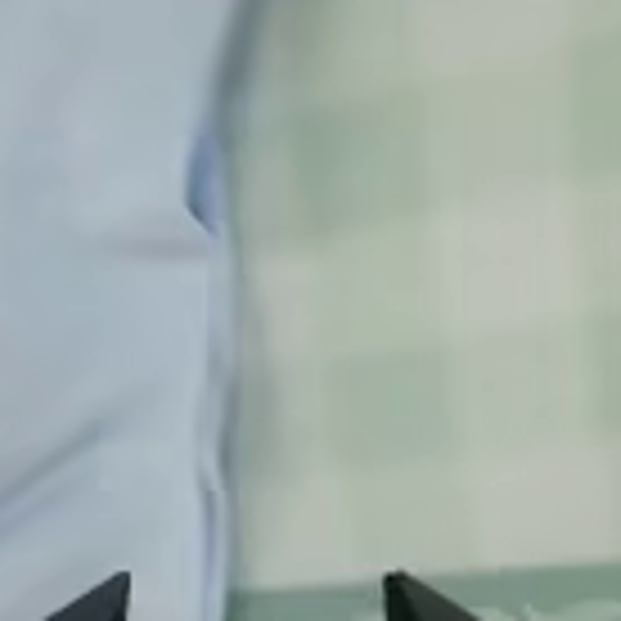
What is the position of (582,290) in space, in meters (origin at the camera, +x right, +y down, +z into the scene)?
(0.080, -0.006, 0.313)

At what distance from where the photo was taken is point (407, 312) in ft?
1.096

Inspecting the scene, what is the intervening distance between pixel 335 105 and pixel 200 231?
6.3 centimetres

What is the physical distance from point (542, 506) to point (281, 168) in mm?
137

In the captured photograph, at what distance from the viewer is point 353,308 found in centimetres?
34.0

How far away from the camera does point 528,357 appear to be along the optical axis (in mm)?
322

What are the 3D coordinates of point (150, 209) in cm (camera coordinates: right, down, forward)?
(-5.6, -3.5, 36.0)

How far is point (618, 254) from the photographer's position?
308 mm

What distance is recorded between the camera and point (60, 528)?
398mm

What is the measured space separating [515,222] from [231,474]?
13.2 cm

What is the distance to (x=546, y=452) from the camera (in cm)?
32.4

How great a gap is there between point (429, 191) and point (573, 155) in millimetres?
43

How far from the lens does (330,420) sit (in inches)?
13.75

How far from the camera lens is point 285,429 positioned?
356 mm

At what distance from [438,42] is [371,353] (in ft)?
0.320

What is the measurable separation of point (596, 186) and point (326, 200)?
0.083 m

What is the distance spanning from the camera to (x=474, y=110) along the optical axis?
317mm

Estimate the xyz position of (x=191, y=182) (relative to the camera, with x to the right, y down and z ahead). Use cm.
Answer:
(-4.1, -4.3, 35.3)
